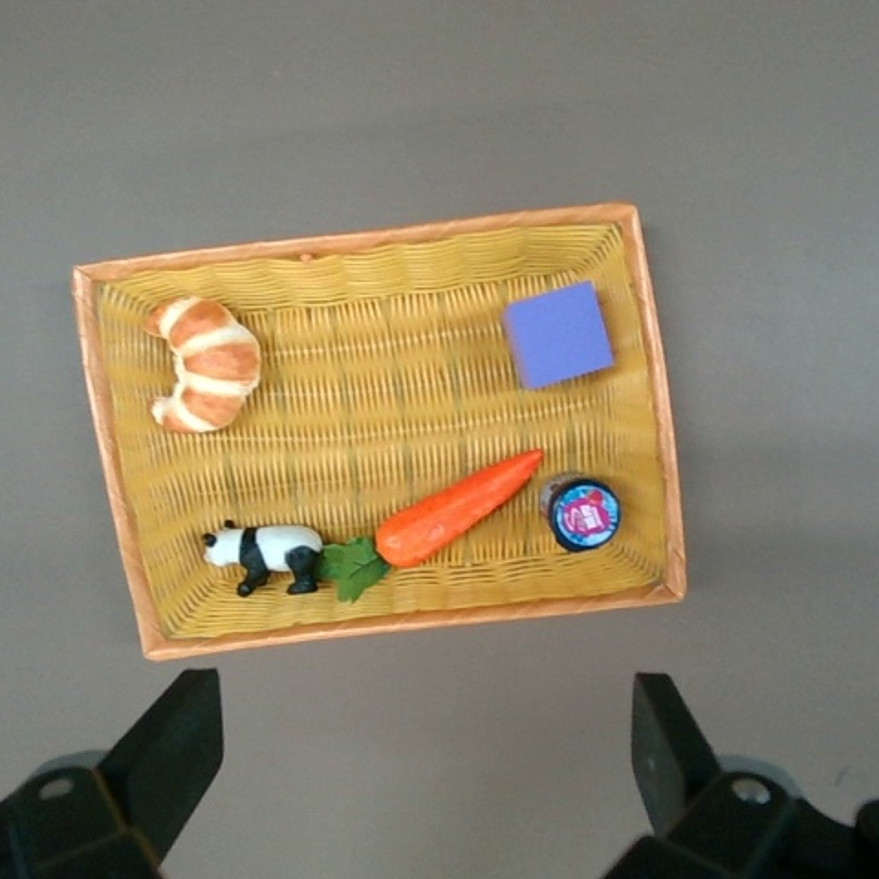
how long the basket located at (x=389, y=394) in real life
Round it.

about 39 cm

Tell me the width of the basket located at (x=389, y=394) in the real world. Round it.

about 28 cm

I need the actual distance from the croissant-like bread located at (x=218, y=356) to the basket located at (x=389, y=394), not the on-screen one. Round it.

about 13 cm

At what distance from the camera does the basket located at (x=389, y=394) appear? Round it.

about 55 cm

